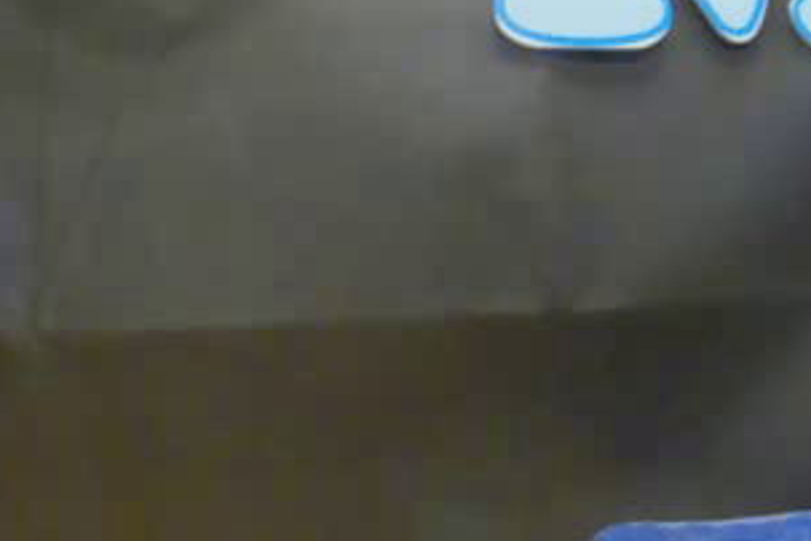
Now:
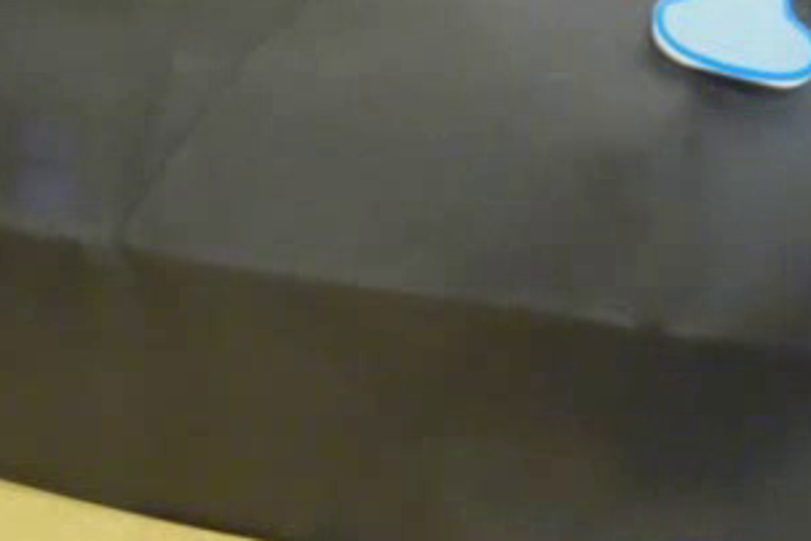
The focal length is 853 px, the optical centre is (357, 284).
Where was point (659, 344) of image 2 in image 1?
[573, 324]
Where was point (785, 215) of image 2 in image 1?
[672, 174]
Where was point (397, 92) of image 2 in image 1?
[262, 133]
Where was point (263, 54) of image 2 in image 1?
[131, 123]
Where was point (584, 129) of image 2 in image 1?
[450, 132]
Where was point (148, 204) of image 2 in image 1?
[58, 283]
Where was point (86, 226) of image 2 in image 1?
[8, 313]
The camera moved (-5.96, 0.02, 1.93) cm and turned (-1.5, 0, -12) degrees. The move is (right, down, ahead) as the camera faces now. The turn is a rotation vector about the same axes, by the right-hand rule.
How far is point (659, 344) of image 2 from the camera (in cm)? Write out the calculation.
In image 1: (573, 324)
Lens distortion: too large to triangulate
Depth: about 51.2 cm
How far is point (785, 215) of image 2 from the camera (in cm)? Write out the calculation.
In image 1: (672, 174)
Lens distortion: too large to triangulate
Depth: about 51.1 cm
